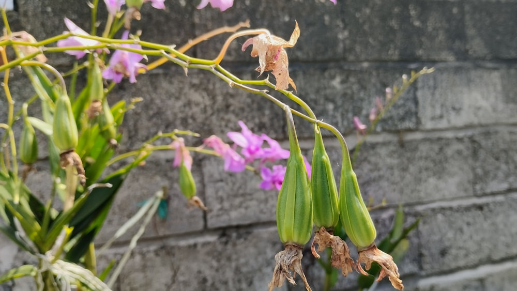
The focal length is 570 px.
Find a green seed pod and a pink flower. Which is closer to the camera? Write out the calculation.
Green seed pod: pixel (294, 195), depth: about 29.2 cm
Pink flower: pixel (124, 63), depth: about 41.4 cm
Comparison: 29.2 < 41.4
Closer: green seed pod
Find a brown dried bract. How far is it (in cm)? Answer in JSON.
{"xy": [274, 56], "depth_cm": 30.0}
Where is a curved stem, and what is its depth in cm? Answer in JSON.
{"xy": [49, 69], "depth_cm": 30.2}
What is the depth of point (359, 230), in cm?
29.2
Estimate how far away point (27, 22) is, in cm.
55.3
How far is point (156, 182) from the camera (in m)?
0.608
